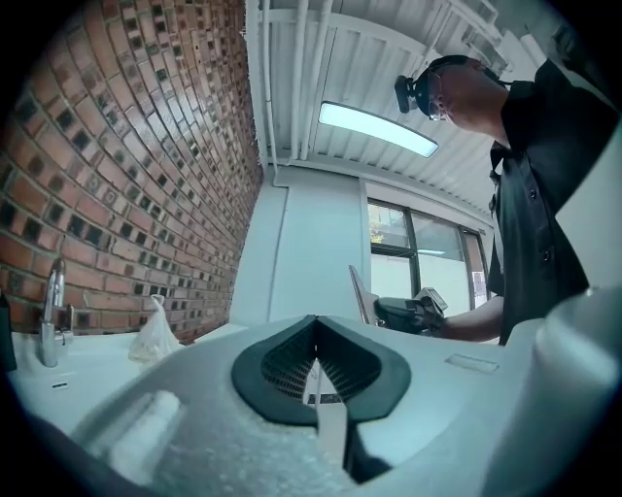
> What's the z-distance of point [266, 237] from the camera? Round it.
1.5 meters
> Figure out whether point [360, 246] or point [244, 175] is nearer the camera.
point [244, 175]
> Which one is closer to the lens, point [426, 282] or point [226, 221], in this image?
point [226, 221]
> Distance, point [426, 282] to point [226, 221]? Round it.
2.7 meters
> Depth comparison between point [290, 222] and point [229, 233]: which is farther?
point [290, 222]
